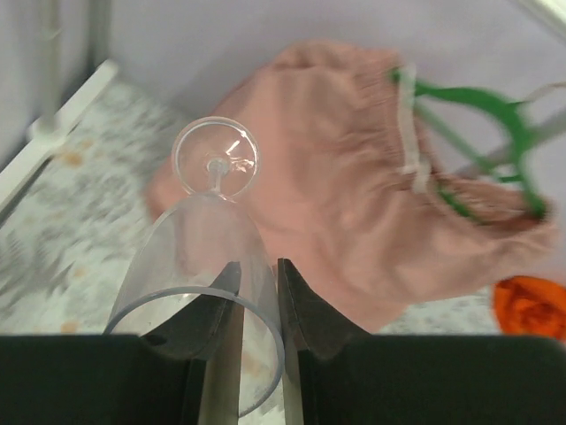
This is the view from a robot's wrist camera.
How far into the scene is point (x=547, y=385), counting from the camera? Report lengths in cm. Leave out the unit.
3.2
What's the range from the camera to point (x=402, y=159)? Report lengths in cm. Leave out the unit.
42.0
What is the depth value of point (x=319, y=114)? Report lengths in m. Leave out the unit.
0.440
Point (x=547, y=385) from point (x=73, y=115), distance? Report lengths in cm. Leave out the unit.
74.0
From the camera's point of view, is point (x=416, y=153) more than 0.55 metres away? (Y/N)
N
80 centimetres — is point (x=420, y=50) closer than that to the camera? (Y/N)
Y
